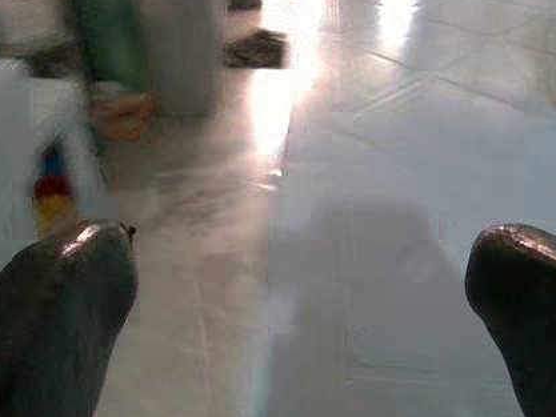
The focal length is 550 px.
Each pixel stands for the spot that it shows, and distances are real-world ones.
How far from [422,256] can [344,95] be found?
0.525ft

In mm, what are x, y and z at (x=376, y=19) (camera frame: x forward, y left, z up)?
(482, -87, 167)

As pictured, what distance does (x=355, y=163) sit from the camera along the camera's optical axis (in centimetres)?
27.7

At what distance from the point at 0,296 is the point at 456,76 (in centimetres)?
35.6

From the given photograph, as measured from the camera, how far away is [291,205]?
0.24m

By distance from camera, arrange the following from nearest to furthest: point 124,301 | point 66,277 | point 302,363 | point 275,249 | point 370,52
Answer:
point 66,277 < point 124,301 < point 302,363 < point 275,249 < point 370,52

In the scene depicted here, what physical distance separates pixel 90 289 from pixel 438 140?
0.25 m

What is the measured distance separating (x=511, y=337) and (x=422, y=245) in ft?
0.44

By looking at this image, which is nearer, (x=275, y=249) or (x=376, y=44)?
(x=275, y=249)

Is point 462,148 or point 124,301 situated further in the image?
point 462,148

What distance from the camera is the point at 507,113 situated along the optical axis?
32.3 cm

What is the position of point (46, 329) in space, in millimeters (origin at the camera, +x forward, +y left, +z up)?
(66, 28, -15)

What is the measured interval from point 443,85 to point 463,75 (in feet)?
0.09

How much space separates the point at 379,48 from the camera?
41.9cm

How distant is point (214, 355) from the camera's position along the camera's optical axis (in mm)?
986

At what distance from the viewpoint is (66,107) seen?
0.95m

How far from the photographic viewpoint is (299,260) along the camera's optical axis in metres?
0.21

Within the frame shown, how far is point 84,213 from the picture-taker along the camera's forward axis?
1.10m

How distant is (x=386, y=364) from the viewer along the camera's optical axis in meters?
0.17

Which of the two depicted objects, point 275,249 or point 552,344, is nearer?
point 552,344

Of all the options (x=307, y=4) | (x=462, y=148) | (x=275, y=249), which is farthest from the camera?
(x=307, y=4)

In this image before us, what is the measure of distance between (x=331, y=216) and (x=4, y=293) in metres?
0.18

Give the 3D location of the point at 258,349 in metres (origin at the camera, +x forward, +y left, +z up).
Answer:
(0.180, 0.007, -0.047)
